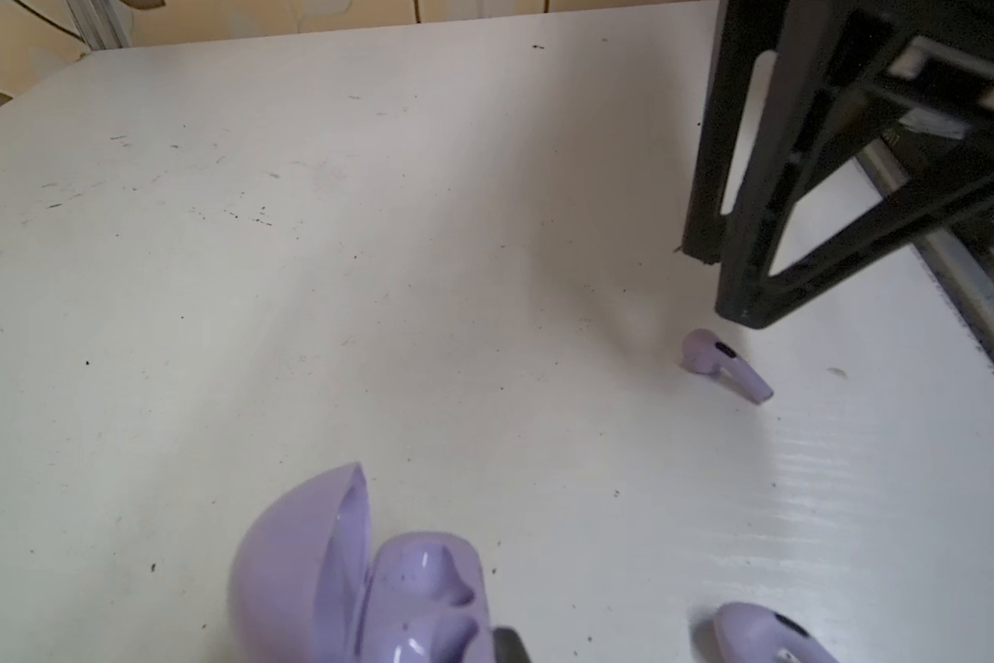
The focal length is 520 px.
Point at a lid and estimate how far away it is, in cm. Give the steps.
Pixel: (299, 566)
Opposite edges: (230, 578), (361, 601)
Span in pixels = sqrt((361 - 230)**2 + (601 - 578)**2) = 133 px
True span ~ 2.0 cm
Depth = focal length * true span / span in pixels = 520 * 2.0 / 133 = 7.8 cm
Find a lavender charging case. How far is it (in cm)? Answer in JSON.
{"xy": [367, 647], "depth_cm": 7.4}
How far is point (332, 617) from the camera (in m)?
0.073
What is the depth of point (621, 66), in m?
0.392
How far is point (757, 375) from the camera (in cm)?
18.2
